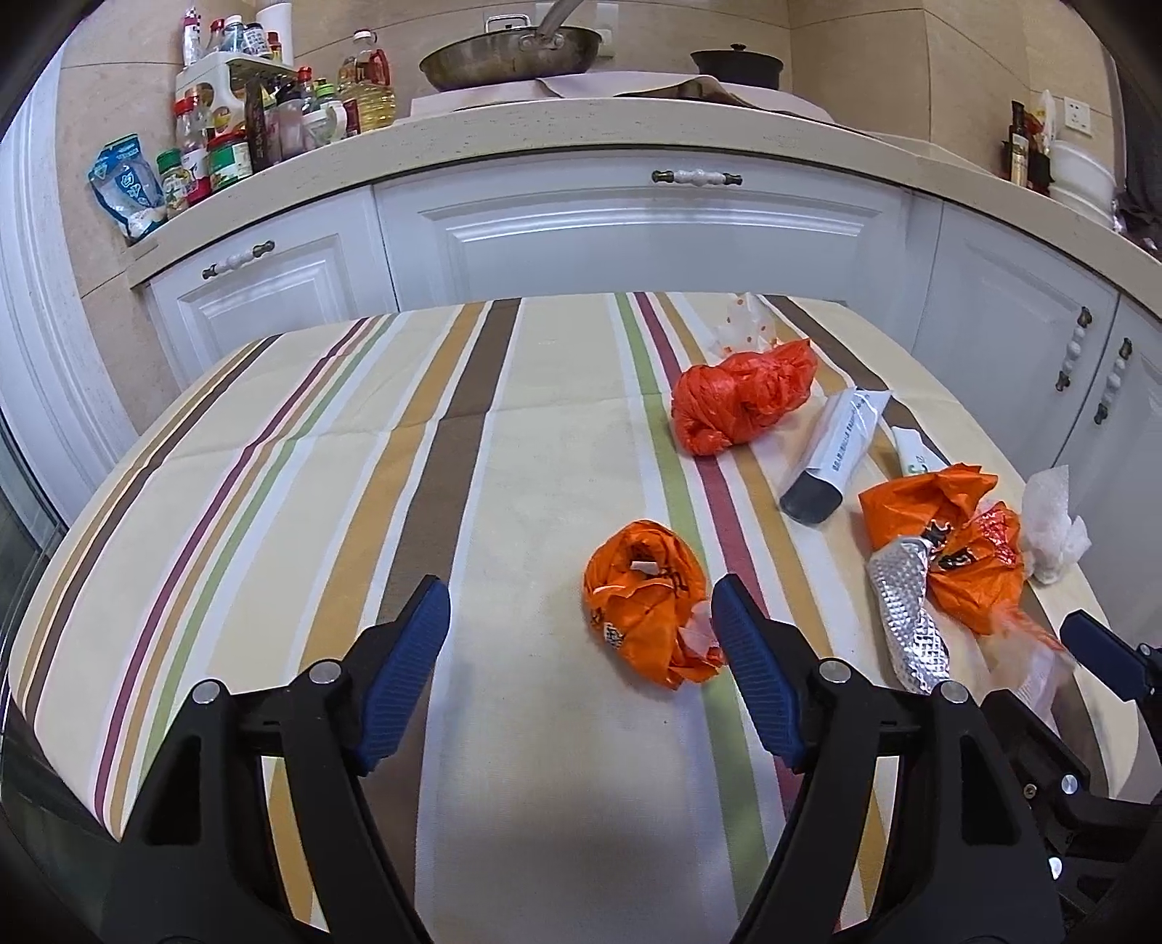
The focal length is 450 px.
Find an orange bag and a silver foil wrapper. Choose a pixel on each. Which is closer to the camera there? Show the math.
Orange bag: at (724, 404), depth ≈ 21.5 cm
Silver foil wrapper: at (898, 568), depth ≈ 14.7 cm
Depths: 14.7 < 21.5
Answer: silver foil wrapper
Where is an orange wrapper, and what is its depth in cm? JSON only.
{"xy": [909, 499], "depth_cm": 15.6}
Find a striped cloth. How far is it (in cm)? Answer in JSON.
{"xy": [558, 798], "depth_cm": 11.4}
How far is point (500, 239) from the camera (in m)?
0.495
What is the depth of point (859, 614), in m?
0.153
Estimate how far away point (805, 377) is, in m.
0.225
